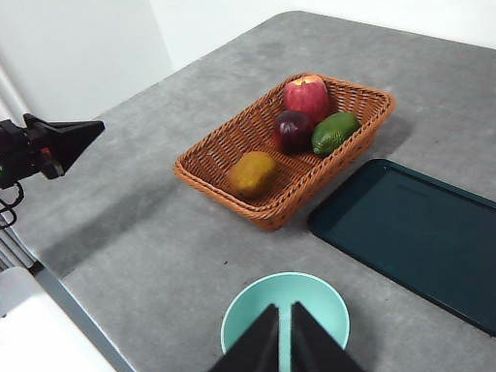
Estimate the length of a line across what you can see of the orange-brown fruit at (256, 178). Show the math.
Physical span ≈ 5.5 cm
Edge pixels: (238, 160), (268, 190)
Span in the image = √((268 - 238)² + (190 - 160)²) = 42 px
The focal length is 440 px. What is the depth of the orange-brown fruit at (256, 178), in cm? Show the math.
Distance = focal length × physical span / span in the image = 440 × 5.5 / 42 = 57.6 cm
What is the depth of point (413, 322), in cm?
44.3
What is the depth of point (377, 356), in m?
0.42
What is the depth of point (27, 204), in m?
0.68
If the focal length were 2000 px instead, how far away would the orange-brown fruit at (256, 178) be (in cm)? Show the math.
Distance = focal length × physical span / span in the image = 2000 × 5.5 / 42 = 261.9 cm
